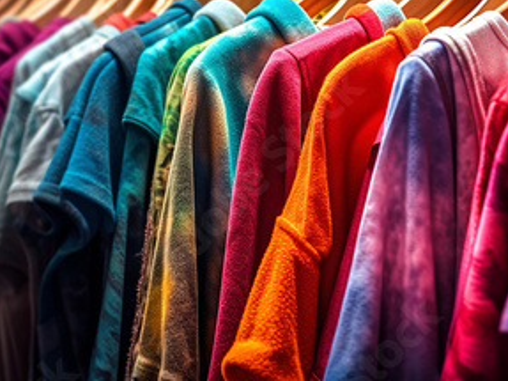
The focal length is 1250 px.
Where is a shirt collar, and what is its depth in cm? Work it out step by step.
Position in the image: (284, 18)
Opposite edges: (259, 4), (314, 32)
Size in the image = √((314 - 259)² + (32 - 4)²) = 62 px
Actual size ≈ 9.0 cm
Depth = focal length · actual size / size in the image = 1250 · 9.0 / 62 = 181.5 cm
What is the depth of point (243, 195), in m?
1.684
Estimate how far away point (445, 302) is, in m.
1.553
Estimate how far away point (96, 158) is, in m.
1.845
